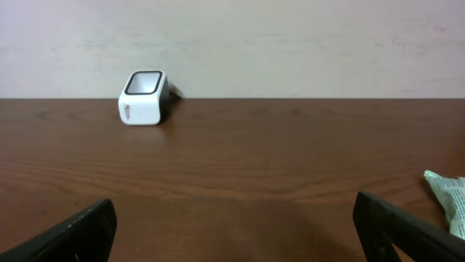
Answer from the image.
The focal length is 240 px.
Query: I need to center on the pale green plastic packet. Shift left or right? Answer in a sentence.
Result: I'm going with right.
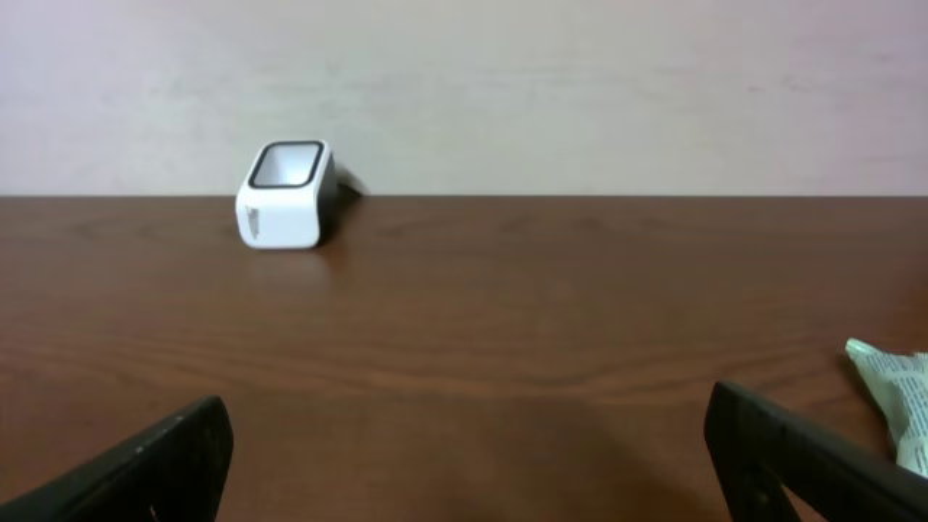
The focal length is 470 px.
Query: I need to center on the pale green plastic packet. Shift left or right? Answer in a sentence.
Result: I'm going with right.
